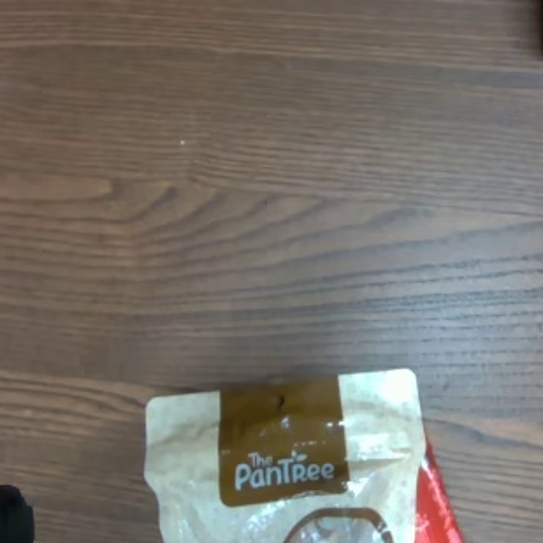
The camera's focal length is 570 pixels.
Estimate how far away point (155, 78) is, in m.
0.358
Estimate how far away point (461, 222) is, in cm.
34.3
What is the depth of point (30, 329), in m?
0.344
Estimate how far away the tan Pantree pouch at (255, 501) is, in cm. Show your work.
Physical size ≈ 14.2 cm
Edges: (159, 501), (413, 501)
Size in the image = 413 - 159 = 254 px
Depth = focal length · physical size / size in the image = 570 · 14.2 / 254 = 31.9 cm
